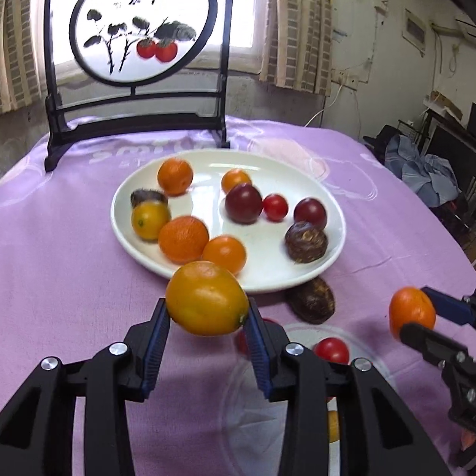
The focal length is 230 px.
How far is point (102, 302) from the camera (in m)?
0.181
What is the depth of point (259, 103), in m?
0.938
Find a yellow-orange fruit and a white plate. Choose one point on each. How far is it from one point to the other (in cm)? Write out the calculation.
Yellow-orange fruit: at (206, 297), depth ≈ 10.0 cm
White plate: at (332, 203), depth ≈ 24.5 cm
Gap across the image ≈ 16.7 cm
Depth gap = 24.5 - 10.0 = 14.5 cm
Straight-line distance = √(gap across the image² + depth gap²) = √(16.7² + 14.5²) = 22.1 cm
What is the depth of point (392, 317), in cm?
11.5
